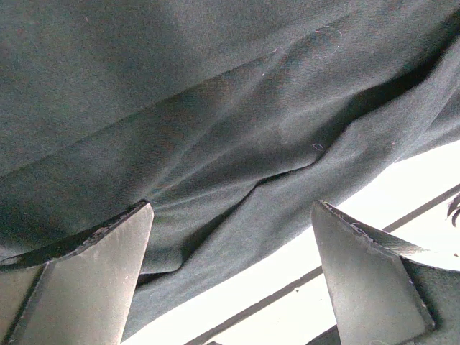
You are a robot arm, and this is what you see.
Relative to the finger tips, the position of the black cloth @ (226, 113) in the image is higher.
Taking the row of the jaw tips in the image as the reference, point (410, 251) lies below it.
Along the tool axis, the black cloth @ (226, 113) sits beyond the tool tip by 0.02 metres.
